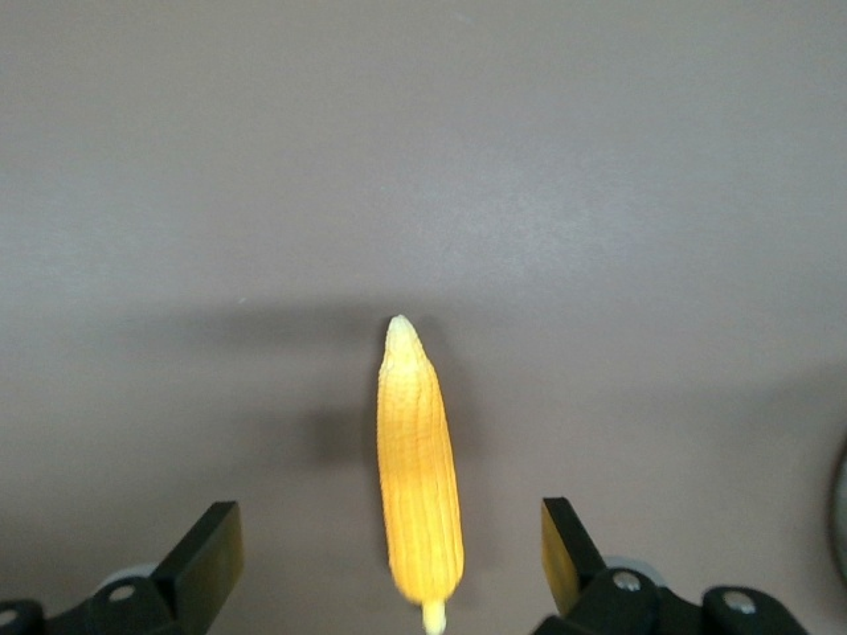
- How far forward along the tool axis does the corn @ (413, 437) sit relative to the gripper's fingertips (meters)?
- roughly 0.129 m
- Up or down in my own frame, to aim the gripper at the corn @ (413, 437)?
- down
